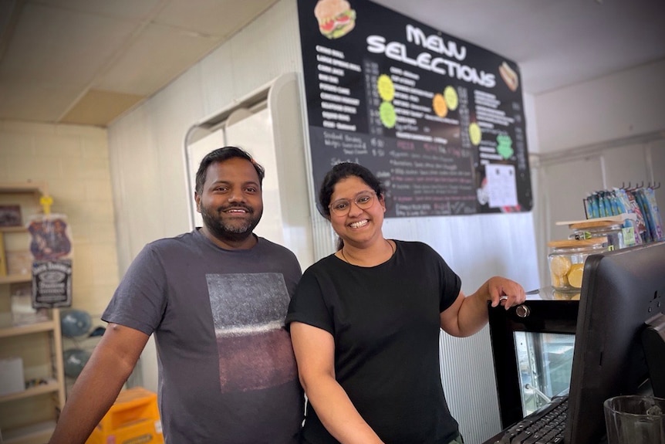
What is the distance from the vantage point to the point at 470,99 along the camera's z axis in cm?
299

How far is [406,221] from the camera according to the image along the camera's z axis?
2406 millimetres

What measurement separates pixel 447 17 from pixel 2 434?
151 inches

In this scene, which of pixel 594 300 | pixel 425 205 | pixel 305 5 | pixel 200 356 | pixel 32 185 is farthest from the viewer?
pixel 32 185

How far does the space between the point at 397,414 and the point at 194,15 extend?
1.96 m

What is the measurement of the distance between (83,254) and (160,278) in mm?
2861

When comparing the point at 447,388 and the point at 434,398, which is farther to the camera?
the point at 447,388

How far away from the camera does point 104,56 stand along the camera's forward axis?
2627mm

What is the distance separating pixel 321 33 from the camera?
7.11ft

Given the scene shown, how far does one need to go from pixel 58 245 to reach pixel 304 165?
2.25m

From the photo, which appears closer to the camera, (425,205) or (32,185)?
(425,205)

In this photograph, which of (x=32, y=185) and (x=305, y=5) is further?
(x=32, y=185)

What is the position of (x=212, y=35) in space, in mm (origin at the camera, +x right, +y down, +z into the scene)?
(-617, -956, 2488)

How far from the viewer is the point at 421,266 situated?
1372mm

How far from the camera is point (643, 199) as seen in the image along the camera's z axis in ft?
6.42

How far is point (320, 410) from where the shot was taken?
1.11m

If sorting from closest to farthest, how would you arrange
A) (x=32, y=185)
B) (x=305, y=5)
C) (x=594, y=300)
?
(x=594, y=300) < (x=305, y=5) < (x=32, y=185)

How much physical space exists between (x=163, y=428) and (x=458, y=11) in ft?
7.85

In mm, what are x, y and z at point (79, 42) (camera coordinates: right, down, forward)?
(-1278, -903, 2439)

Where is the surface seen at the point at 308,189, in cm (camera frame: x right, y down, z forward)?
(-10, -14, 208)

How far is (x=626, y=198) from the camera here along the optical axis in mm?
1867

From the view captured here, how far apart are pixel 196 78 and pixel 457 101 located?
1554 mm

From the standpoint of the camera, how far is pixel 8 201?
3.41 m
